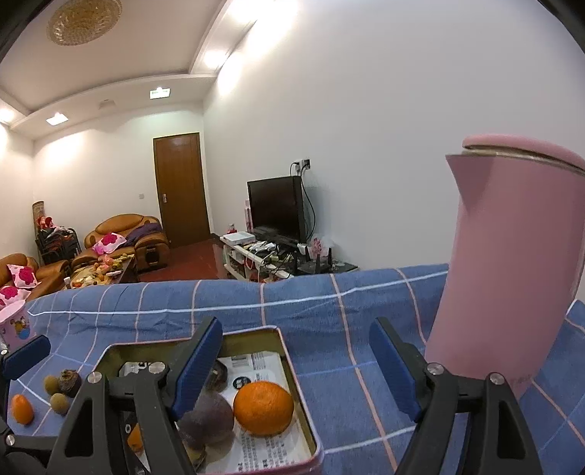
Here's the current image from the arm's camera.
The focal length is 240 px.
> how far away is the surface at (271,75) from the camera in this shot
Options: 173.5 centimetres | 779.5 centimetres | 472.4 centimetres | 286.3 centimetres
173.5 centimetres
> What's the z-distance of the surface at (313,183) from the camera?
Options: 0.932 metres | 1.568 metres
1.568 metres
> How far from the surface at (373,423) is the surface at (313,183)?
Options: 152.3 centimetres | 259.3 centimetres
152.3 centimetres
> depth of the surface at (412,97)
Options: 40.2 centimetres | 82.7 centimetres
82.7 centimetres
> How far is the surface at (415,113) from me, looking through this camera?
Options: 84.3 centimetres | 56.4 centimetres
84.3 centimetres
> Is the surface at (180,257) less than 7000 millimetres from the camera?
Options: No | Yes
Yes
